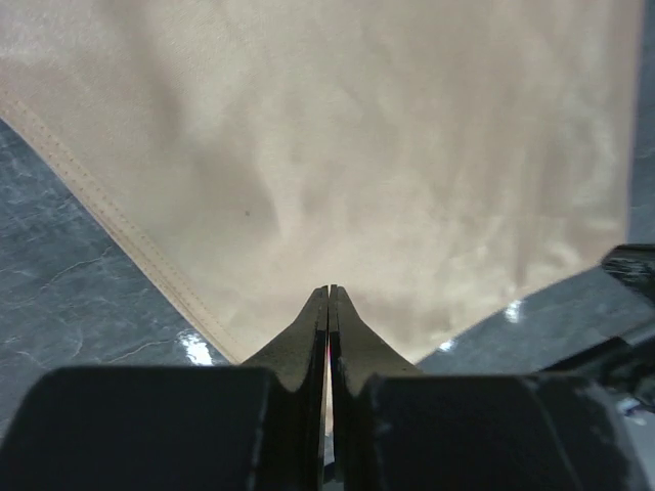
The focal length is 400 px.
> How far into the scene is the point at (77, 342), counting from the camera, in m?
0.174
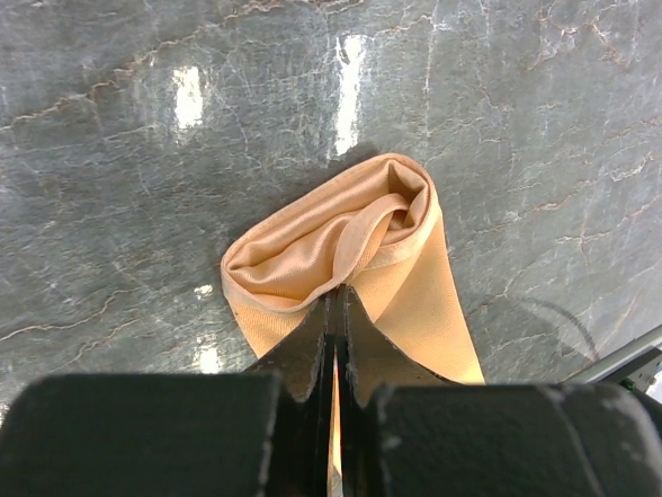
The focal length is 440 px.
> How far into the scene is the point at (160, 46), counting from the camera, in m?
0.109
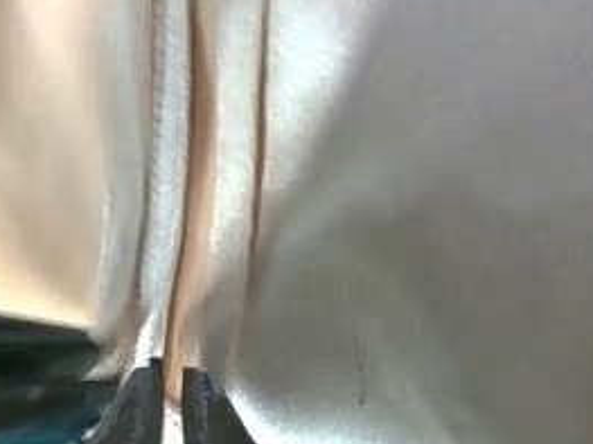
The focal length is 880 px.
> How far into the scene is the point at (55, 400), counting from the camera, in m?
0.132
